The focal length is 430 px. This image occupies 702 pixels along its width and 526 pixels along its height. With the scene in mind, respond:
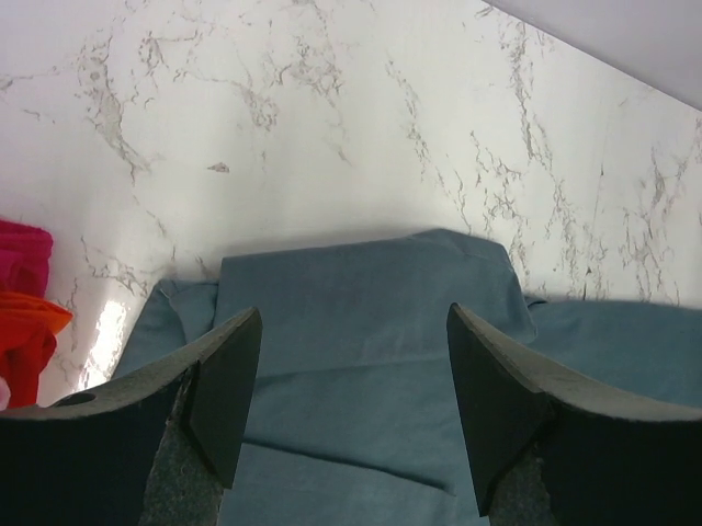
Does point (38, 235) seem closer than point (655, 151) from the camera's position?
Yes

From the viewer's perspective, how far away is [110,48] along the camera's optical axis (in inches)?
9.02

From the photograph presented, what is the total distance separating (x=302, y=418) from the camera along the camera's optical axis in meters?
0.268

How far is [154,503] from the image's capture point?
7.4 centimetres

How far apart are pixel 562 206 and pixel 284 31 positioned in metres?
0.242

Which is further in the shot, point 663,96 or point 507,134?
point 663,96

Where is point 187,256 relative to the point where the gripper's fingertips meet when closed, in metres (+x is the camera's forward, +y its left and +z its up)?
(0.095, 0.095, 0.023)

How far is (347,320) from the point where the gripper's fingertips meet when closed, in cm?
12.6

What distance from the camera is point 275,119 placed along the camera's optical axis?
26.1 centimetres

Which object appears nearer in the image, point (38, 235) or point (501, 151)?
point (38, 235)

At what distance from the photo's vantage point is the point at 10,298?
0.630 feet

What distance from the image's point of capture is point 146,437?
2.76 inches

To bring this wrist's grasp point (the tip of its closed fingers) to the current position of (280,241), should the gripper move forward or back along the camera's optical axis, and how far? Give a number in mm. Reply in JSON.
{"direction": "forward", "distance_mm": 115}

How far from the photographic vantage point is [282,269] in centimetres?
25.7

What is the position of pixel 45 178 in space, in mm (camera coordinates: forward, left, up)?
(220, 161, 45)

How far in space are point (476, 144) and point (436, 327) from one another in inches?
5.37

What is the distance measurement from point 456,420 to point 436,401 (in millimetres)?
23

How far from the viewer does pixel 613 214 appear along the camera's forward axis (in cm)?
36.0

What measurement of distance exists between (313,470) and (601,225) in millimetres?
296

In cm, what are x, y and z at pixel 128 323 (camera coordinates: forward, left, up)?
(23.4, 12.5, -3.2)

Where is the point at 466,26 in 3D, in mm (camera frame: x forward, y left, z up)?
(308, -79, 172)

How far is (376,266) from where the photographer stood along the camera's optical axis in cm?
27.7

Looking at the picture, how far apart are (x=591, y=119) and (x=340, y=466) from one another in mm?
331

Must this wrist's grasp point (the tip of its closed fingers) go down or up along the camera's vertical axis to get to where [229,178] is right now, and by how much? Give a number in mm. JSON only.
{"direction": "up", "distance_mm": 69}

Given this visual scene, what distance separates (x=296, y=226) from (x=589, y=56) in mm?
285

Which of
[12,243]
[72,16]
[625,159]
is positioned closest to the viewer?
[12,243]

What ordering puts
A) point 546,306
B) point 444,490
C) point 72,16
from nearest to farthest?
point 72,16
point 444,490
point 546,306
